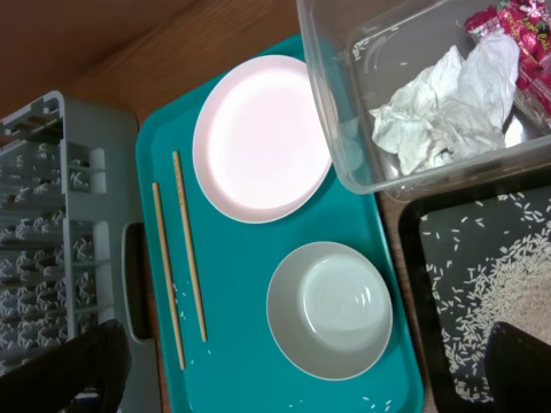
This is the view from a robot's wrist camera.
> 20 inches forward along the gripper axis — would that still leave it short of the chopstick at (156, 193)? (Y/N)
N.
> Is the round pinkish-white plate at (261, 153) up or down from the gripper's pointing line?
Go down.
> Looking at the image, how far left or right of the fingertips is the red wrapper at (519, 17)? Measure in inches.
Looks like 6.4 inches right.
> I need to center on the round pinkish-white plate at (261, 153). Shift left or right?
That's left.
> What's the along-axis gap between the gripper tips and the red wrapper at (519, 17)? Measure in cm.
Approx. 24.7 centimeters.
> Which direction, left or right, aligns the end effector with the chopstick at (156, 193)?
Looks like left.
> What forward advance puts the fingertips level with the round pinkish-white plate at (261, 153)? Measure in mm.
About 336 millimeters.
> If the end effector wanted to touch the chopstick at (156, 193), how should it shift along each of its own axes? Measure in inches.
It's 7.9 inches left, 4.7 inches down and 15.0 inches forward in the gripper's frame.
